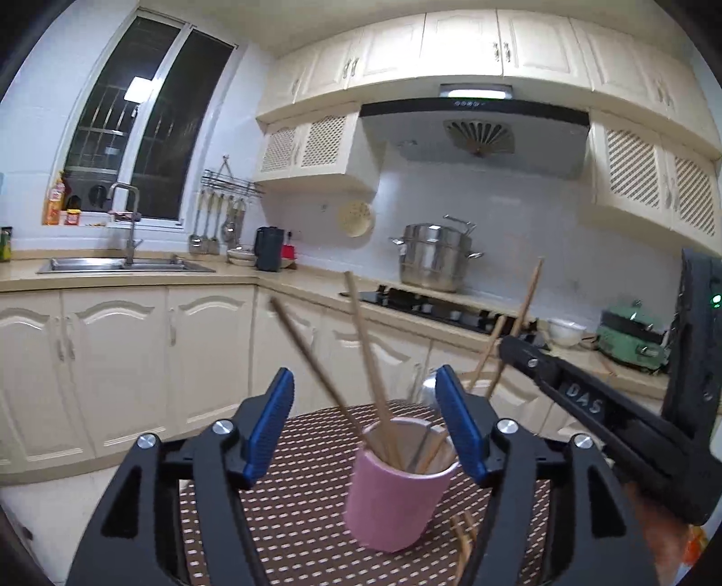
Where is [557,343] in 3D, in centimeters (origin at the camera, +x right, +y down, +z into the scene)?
(64.9, 14.2, 75.0)

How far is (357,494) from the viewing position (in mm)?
182

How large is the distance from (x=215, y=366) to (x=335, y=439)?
95.0 centimetres

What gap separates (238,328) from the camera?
114.4 centimetres

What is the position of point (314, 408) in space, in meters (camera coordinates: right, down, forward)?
(-0.195, 0.430, 1.046)

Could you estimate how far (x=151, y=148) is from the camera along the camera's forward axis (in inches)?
40.48

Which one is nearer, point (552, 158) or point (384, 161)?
point (552, 158)

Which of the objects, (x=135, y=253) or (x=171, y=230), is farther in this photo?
(x=171, y=230)

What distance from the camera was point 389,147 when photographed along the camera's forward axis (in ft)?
4.714

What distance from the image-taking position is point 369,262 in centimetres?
154.3

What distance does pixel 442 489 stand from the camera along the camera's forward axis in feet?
0.547

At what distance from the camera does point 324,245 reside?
170.4 centimetres

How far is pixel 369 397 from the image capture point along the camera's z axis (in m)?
0.909

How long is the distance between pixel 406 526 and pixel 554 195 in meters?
1.379

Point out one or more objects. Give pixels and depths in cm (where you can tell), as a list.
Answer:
- green appliance (632,331)
- sink (122,265)
- brown dotted tablecloth (298,510): 21.0 cm
- pink cup (391,494): 16.2 cm

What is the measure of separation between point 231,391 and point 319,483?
1112 millimetres

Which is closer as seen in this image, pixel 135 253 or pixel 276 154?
pixel 135 253

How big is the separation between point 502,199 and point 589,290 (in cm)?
59.9
